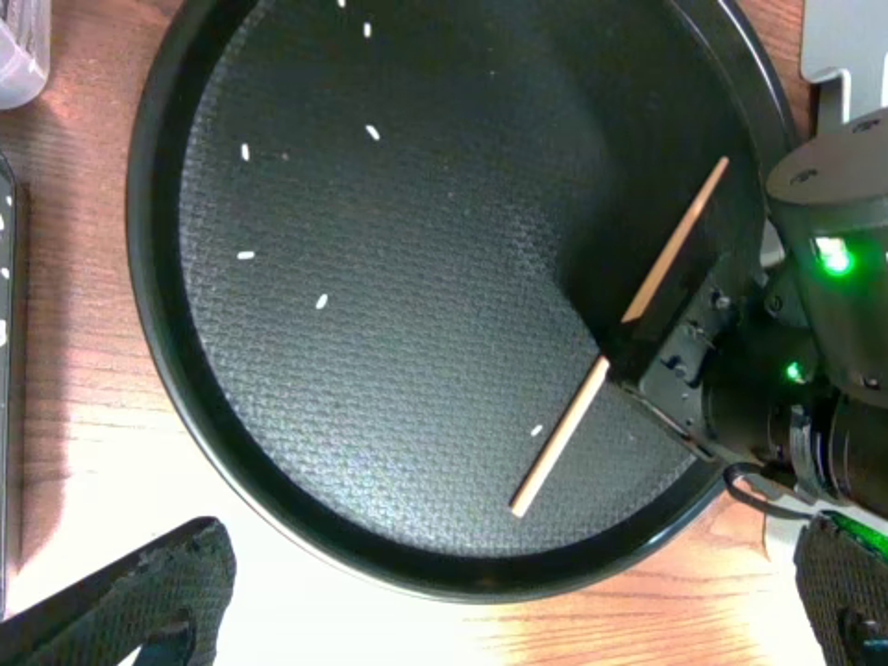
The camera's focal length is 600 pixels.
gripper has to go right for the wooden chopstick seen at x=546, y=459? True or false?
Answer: true
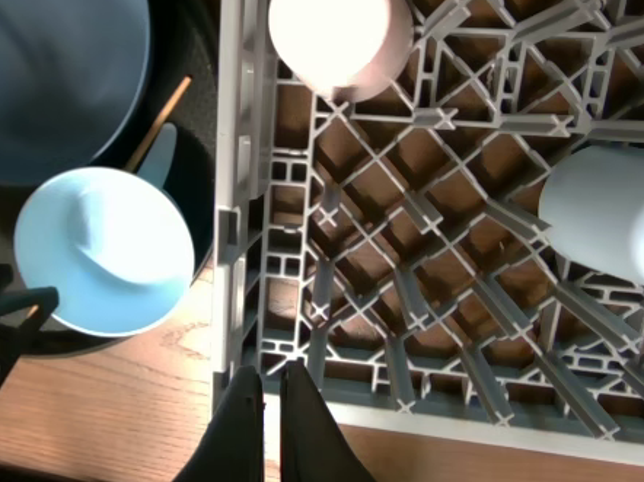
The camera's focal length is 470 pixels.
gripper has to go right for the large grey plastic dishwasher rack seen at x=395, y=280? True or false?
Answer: true
